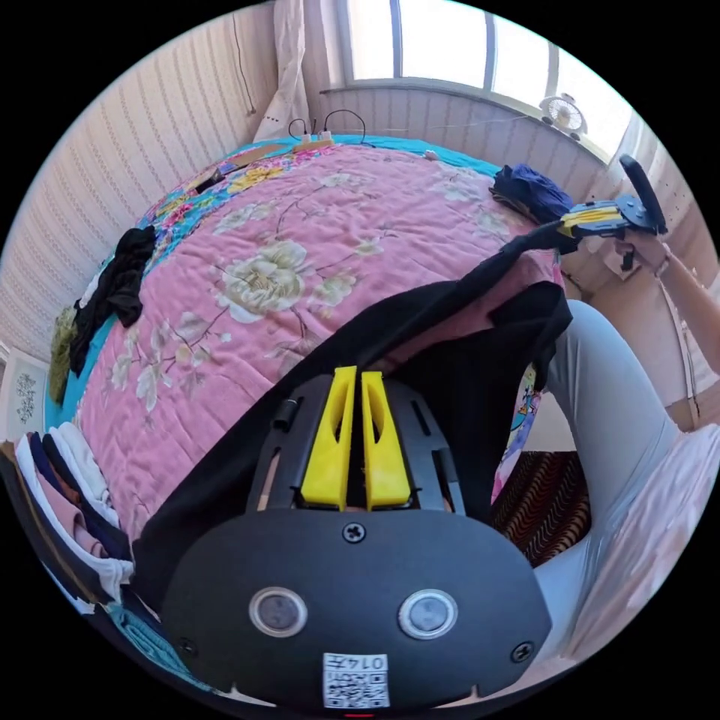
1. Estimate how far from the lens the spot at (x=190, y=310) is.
28.0 centimeters
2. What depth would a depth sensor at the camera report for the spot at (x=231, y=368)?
24.2 centimeters
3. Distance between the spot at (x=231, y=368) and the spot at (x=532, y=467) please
63.9 centimeters
